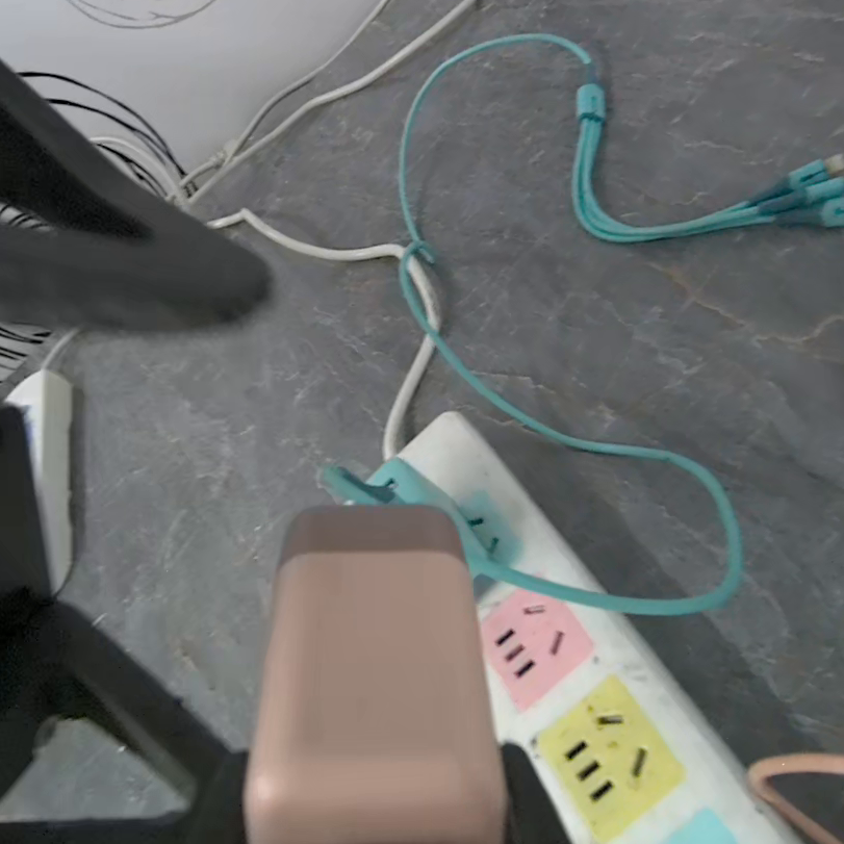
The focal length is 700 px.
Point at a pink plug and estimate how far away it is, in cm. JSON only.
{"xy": [375, 683], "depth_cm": 7.4}
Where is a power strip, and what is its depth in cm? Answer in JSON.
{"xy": [614, 716], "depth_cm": 22.2}
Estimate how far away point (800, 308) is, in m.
0.28
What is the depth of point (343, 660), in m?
0.08
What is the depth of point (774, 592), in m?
0.24
